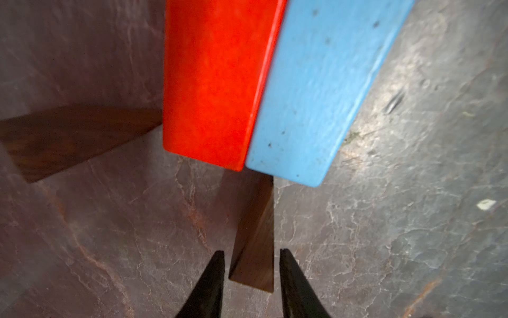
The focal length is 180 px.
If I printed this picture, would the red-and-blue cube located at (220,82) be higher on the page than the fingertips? Yes.
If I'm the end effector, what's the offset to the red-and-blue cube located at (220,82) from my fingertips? It needs 0.009 m to the left, 0.083 m up and 0.007 m back.
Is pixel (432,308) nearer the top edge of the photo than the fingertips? No.
